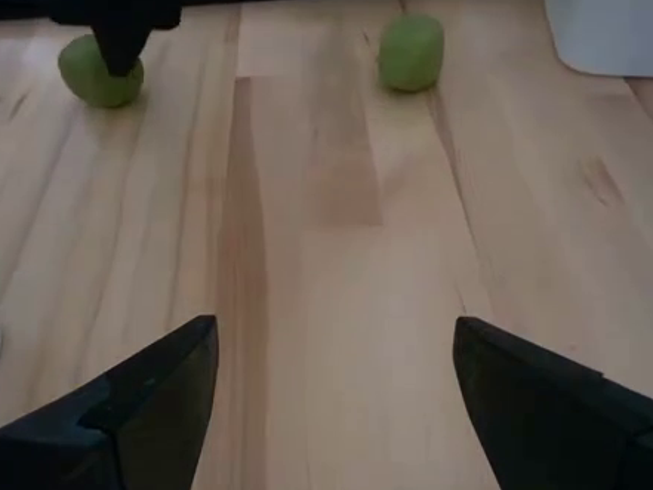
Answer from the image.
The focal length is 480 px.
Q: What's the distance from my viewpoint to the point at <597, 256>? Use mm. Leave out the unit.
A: 258
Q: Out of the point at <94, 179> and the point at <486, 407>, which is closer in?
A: point at <486, 407>
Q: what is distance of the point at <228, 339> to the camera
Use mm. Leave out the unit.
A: 231
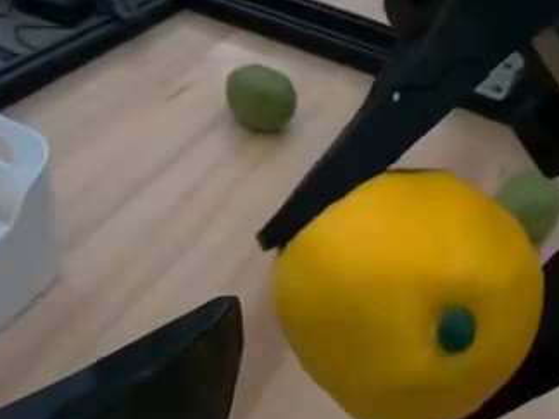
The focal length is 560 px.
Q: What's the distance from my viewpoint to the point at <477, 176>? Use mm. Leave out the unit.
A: 429
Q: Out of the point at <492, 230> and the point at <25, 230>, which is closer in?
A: point at <492, 230>
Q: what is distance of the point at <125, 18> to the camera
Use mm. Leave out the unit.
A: 522
